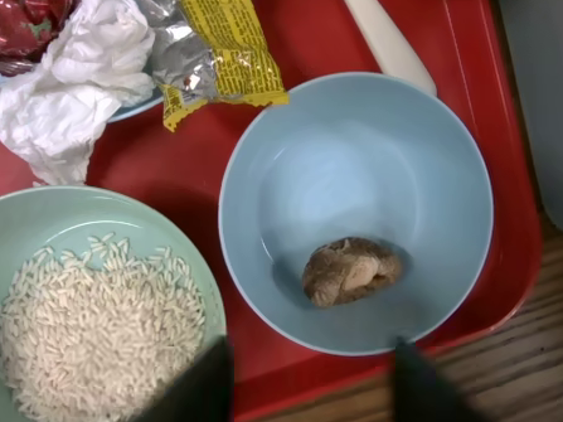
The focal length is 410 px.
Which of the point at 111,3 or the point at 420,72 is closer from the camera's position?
the point at 111,3

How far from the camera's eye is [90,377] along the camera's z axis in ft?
0.623

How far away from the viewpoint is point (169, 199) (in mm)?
211

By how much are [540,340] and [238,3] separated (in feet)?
0.818

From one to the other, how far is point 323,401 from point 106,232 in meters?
0.144

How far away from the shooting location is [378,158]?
214 millimetres

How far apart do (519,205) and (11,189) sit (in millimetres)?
259

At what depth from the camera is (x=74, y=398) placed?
189 mm

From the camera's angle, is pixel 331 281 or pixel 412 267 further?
pixel 412 267

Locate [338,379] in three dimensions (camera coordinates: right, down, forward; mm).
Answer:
(29, 85, 203)

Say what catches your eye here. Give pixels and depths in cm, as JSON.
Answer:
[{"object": "white tissue", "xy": [76, 97], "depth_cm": 17.3}, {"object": "red serving tray", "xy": [328, 34], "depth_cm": 21.3}, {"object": "light blue bowl", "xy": [352, 160], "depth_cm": 21.5}, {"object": "yellow wrapper", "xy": [221, 53], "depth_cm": 15.8}]

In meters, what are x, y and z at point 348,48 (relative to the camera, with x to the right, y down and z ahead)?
(0.036, -0.086, 0.214)

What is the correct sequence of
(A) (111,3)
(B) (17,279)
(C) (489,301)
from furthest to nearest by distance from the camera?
(C) (489,301) > (B) (17,279) > (A) (111,3)

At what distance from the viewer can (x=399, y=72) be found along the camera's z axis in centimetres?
20.9

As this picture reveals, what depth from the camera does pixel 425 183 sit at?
20.7 centimetres

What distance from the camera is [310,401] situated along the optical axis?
22.3 cm

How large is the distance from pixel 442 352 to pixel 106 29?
0.766ft

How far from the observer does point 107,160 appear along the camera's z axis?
0.208m
